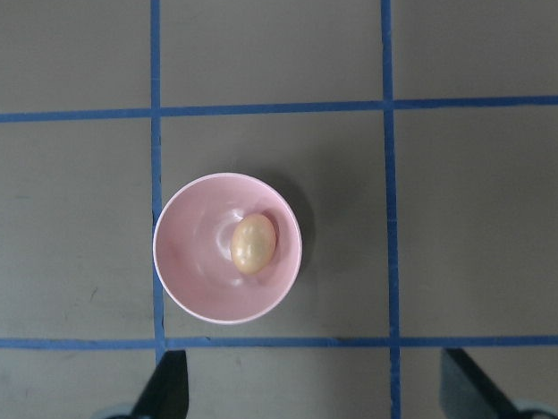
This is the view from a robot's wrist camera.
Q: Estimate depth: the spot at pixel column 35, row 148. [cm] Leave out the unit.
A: 44.1
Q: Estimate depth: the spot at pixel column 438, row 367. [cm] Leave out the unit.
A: 41.4
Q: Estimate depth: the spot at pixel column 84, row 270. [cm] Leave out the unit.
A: 43.7
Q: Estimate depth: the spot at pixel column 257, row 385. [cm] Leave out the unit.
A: 42.5
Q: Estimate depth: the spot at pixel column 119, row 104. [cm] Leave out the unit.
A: 43.6
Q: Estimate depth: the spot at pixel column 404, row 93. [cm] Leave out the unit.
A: 41.8
